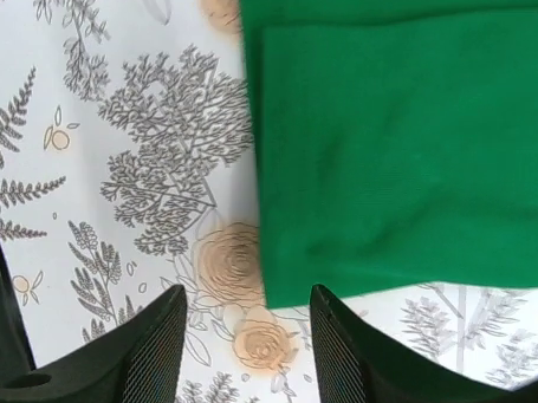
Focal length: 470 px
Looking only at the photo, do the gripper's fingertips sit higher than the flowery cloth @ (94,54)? no
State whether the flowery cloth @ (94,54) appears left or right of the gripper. left
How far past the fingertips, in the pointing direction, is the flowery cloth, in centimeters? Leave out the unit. 8.2
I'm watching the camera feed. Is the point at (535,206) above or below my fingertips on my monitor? above
